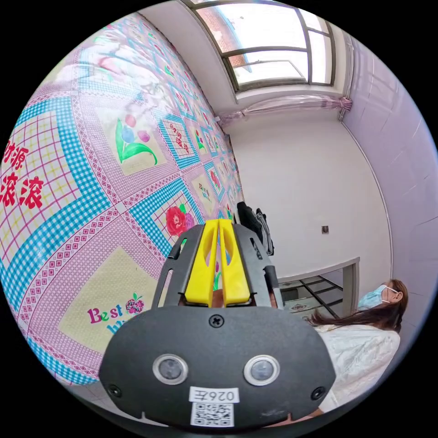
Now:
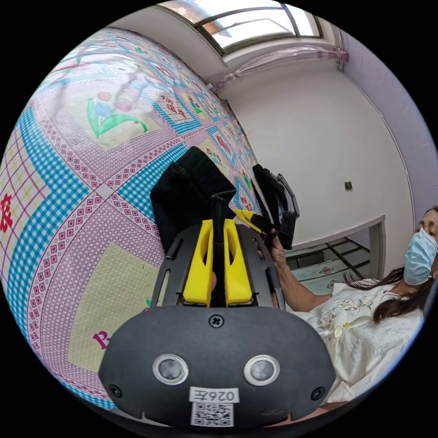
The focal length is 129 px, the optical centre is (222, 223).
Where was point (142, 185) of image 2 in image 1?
[146, 209]
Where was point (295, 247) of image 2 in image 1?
hidden
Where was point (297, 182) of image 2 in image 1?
[277, 221]
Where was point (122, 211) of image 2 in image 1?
[130, 225]
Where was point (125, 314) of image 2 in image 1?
[117, 298]
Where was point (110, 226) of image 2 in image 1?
[120, 234]
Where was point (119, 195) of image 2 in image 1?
[130, 213]
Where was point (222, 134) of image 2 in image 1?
[216, 170]
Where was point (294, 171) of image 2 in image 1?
[276, 211]
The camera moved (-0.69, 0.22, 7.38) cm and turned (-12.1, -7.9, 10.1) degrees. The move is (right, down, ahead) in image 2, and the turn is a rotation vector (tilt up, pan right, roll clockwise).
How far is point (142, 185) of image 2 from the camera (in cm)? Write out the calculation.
In image 1: (146, 209)
Lens distortion: too large to triangulate
Depth by eye ≈ 15.8 cm
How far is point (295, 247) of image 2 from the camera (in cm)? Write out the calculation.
In image 1: hidden, so can't triangulate
Depth by eye ≈ 116.4 cm
